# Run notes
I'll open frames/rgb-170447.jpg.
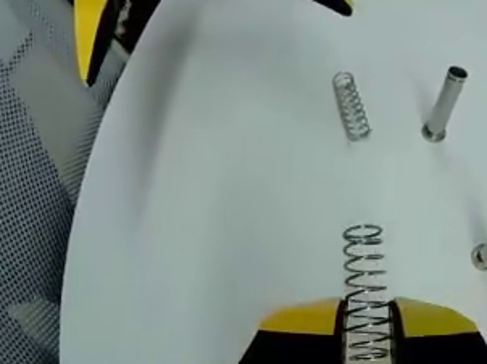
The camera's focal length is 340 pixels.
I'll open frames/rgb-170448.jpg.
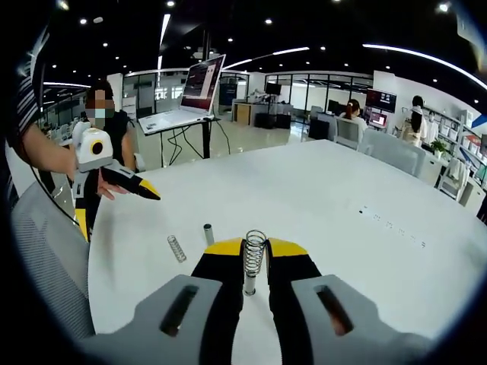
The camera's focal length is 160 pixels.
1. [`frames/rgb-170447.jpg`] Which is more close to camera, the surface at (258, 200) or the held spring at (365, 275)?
The held spring at (365, 275)
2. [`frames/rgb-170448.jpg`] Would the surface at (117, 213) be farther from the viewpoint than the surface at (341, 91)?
Nope
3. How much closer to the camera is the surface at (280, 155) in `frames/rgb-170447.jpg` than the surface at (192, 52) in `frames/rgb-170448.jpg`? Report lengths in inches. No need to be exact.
142 inches
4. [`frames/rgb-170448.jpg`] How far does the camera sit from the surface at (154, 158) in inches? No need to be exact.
90 inches
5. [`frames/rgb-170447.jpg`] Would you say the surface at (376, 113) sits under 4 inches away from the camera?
Nope
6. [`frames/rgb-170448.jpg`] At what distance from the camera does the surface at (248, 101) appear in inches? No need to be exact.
194 inches
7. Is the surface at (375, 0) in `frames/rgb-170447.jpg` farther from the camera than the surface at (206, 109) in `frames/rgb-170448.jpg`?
Nope
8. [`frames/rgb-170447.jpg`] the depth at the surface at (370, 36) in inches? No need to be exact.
11 inches
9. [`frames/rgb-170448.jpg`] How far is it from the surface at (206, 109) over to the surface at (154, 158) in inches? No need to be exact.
88 inches
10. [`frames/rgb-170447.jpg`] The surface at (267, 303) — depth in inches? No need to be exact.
7 inches
